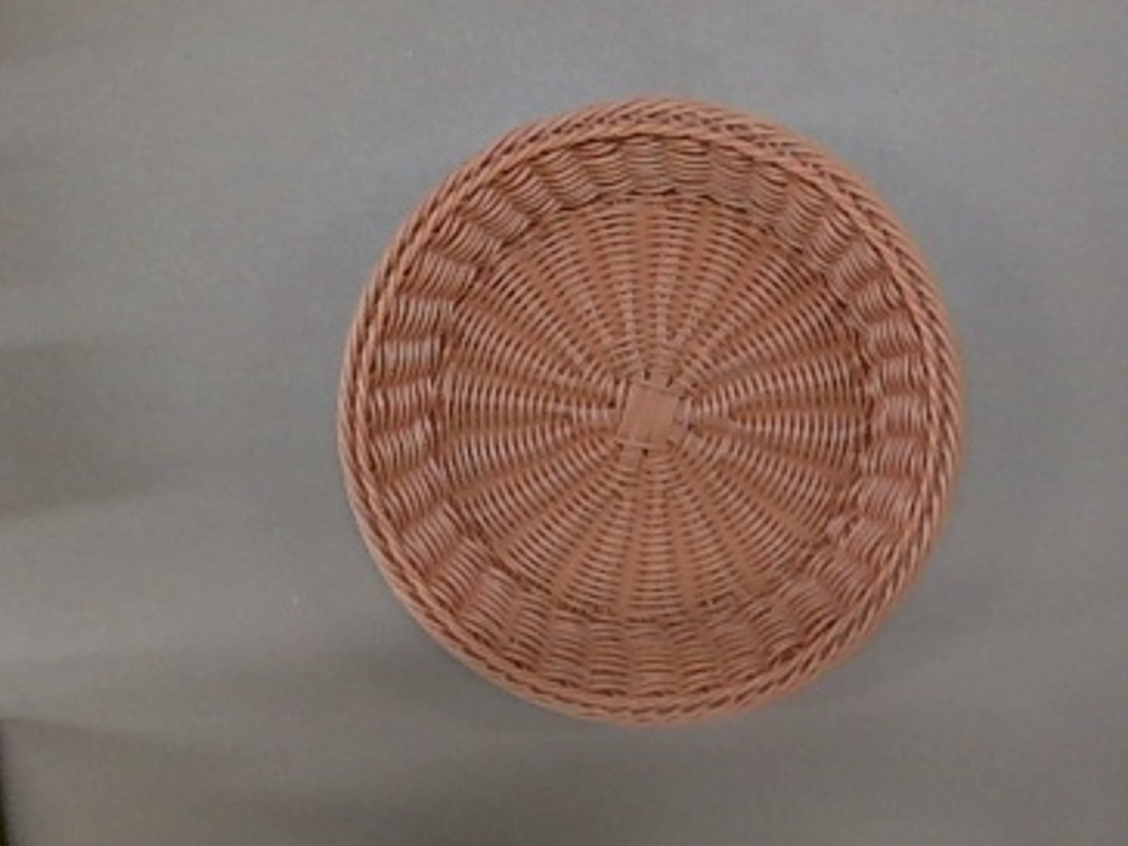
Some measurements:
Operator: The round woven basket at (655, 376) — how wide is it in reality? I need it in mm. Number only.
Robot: 288
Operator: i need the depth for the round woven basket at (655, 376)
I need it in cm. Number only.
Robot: 60.1
